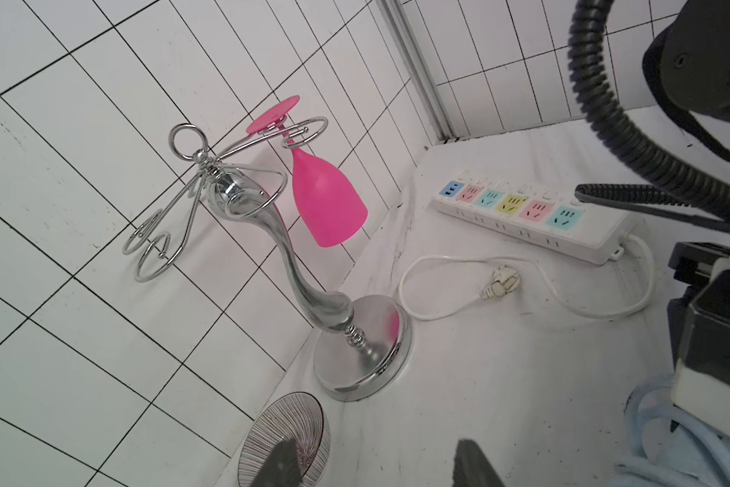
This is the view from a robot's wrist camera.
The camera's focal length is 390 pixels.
Give your best guess for how wide the power strip @ (536, 212) is.
Answer:
0.079 metres
If I'm looking through this camera, how far away is the power strip @ (536, 212)?
Answer:
0.507 metres
